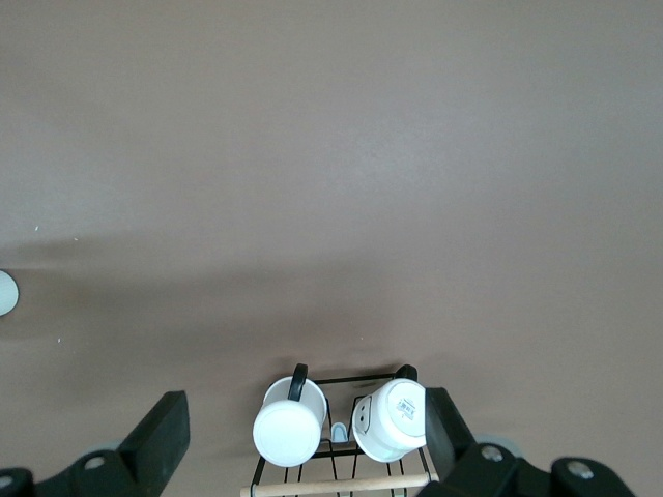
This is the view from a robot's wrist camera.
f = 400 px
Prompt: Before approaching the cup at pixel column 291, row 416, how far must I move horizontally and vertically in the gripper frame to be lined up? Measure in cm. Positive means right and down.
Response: [-4.0, 18.9]

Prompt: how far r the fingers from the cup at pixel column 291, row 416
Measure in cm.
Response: 37.5

